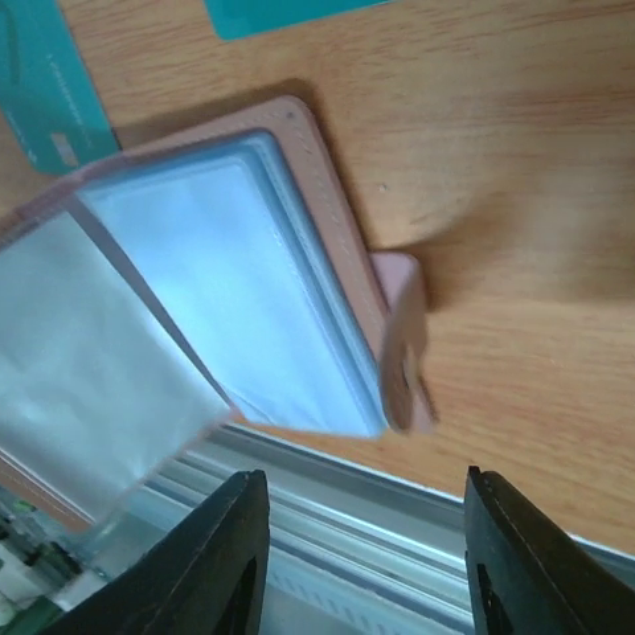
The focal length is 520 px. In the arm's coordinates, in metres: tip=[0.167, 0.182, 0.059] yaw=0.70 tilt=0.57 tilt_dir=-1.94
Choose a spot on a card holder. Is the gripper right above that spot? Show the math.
Card holder: at (203, 254)
Going straight down, the gripper lands at: (471, 329)
Error right in the image ≈ -0.074 m
Error up in the image ≈ 0.006 m
Image right, in the arm's axes = (cos(yaw), sin(yaw)) = (cos(0.70), sin(0.70)) = (0.765, 0.644)
Image up, in the arm's axes = (-sin(yaw), cos(yaw)) = (-0.644, 0.765)
Move = error right * image right + error up * image up = -0.074 * (0.765, 0.644) + 0.006 * (-0.644, 0.765) = (-0.060, -0.043) m
New position = tip + move = (0.167, 0.182) + (-0.060, -0.043) = (0.107, 0.139) m
Length of the move = sqrt((-0.060)^2 + (-0.043)^2) = 0.074 m
Lined up (within 0.02 m)? 0.074 >= 0.02, so no
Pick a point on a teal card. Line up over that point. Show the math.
Teal card: at (20, 45)
Going straight down, the gripper lands at: (471, 329)
Error right in the image ≈ -0.141 m
Error up in the image ≈ 0.050 m
Image right, in the arm's axes = (cos(yaw), sin(yaw)) = (cos(0.70), sin(0.70)) = (0.765, 0.644)
Image up, in the arm's axes = (-sin(yaw), cos(yaw)) = (-0.644, 0.765)
Move = error right * image right + error up * image up = -0.141 * (0.765, 0.644) + 0.050 * (-0.644, 0.765) = (-0.140, -0.053) m
New position = tip + move = (0.167, 0.182) + (-0.140, -0.053) = (0.027, 0.129) m
Length of the move = sqrt((-0.140)^2 + (-0.053)^2) = 0.150 m
Lined up to begin with (within 0.02 m)? 0.150 >= 0.02, so no
